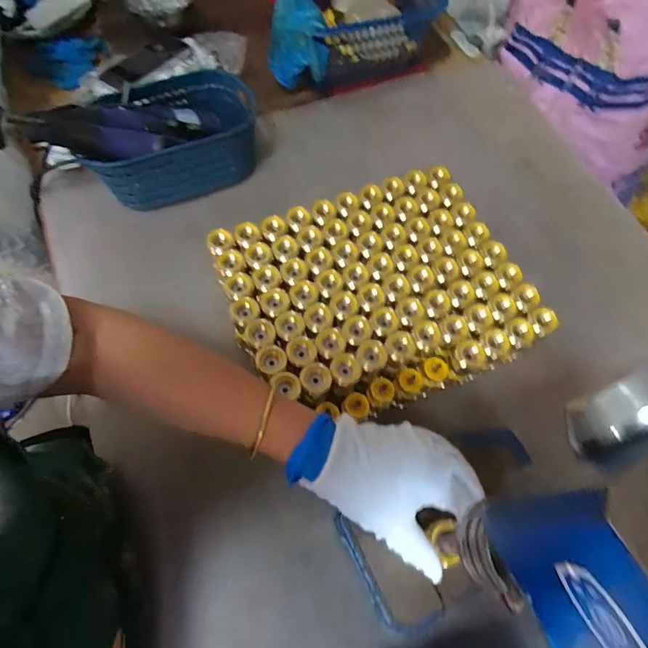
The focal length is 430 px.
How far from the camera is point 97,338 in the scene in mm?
320

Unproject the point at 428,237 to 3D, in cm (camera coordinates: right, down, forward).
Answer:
(12.3, -10.2, 51.2)

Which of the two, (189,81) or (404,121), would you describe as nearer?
(189,81)

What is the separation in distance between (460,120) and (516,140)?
13.5 centimetres

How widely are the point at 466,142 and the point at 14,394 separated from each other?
767 mm

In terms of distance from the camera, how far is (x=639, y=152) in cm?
72.5

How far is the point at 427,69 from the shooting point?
74.9cm

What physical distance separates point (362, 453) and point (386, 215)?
31.7 cm

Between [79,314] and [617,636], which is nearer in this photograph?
[617,636]

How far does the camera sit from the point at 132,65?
2.392 feet

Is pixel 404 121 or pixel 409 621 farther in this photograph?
pixel 404 121

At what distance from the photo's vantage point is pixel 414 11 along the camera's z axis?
64.9 centimetres

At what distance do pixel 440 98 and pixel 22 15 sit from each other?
0.672m

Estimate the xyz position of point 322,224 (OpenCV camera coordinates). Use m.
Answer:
(-0.001, -0.118, 0.517)

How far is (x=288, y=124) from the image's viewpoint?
0.681 m

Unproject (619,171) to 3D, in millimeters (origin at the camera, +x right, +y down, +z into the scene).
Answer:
(510, -264, 748)

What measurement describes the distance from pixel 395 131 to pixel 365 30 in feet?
0.482

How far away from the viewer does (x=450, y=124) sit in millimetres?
731

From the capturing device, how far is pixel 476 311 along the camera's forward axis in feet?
1.544

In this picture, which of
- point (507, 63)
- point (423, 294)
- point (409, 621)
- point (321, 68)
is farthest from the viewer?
point (507, 63)

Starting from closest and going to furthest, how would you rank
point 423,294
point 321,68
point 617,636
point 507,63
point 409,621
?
1. point 617,636
2. point 409,621
3. point 423,294
4. point 321,68
5. point 507,63

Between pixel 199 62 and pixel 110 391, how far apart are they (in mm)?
582

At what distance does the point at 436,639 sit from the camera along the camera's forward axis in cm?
40.6
